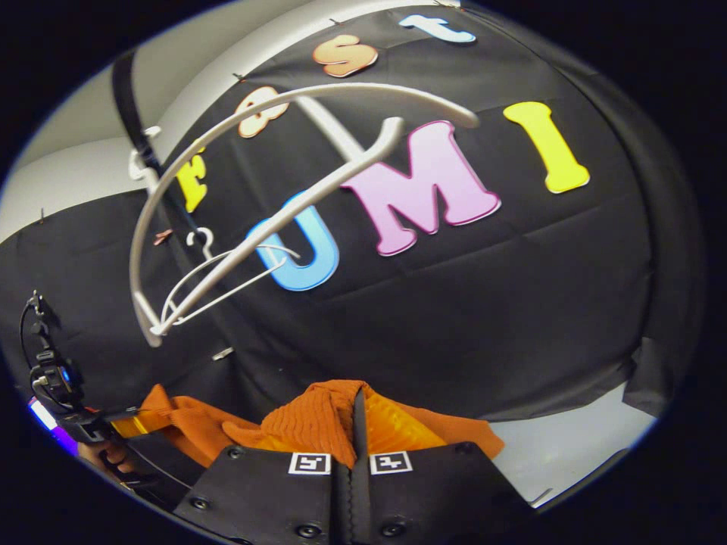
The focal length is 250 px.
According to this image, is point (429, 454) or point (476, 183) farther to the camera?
point (476, 183)

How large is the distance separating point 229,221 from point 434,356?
89.5 centimetres

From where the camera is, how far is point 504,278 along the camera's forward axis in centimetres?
56.0

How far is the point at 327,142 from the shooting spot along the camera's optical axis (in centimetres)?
60.9

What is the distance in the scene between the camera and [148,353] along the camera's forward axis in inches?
32.28

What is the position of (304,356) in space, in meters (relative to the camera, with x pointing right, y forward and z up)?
(-0.221, 0.851, -0.366)

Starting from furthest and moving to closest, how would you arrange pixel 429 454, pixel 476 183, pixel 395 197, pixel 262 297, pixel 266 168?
pixel 262 297 → pixel 266 168 → pixel 395 197 → pixel 476 183 → pixel 429 454

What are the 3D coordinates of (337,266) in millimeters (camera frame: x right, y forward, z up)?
(-77, 710, 22)

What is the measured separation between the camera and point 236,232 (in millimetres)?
792

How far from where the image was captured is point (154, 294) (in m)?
0.813

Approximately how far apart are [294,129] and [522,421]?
163.2 cm

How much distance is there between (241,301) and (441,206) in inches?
31.23

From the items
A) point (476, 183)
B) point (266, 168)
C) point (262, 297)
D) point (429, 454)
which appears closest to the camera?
point (429, 454)

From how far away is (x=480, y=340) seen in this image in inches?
25.24

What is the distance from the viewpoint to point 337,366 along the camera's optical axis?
83.3 cm

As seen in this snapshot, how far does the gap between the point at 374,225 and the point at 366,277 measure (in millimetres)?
169

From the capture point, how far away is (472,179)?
1.656 feet

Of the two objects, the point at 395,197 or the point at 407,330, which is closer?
the point at 395,197

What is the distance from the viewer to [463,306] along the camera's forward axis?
624 millimetres

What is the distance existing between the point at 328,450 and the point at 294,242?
2.368 feet

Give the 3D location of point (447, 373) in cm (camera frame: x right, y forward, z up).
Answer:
(29.0, 71.6, -38.2)

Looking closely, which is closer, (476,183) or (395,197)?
(476,183)

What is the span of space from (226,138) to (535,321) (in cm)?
127.8
